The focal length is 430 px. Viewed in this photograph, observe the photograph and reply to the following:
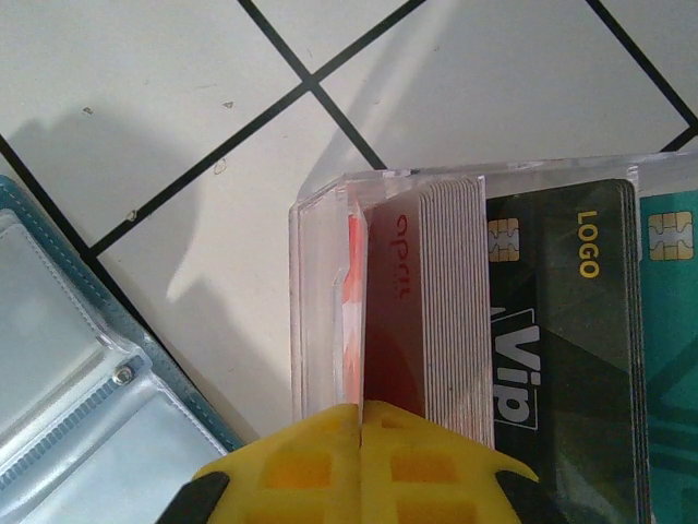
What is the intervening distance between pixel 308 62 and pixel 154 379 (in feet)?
0.41

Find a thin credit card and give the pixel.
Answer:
[353,294]

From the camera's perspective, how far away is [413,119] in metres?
0.15

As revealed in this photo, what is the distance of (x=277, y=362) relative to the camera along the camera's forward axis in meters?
0.15

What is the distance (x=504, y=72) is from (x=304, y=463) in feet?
0.48

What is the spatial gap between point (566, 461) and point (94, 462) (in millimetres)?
143

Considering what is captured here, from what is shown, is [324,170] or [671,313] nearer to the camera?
[671,313]

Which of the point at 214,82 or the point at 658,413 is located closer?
the point at 658,413

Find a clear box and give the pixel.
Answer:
(316, 273)

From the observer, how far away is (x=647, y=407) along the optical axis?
0.10 meters

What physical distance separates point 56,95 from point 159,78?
3.8 centimetres

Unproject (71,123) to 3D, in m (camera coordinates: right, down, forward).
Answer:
(-0.099, -0.051, 0.153)

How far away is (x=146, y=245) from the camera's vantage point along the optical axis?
0.15 m

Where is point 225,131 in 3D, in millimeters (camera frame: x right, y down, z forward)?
(-44, -48, 153)

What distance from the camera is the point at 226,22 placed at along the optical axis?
155mm

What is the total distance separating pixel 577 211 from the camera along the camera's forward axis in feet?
0.32

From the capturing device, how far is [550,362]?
0.337 feet

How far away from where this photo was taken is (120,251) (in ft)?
0.50
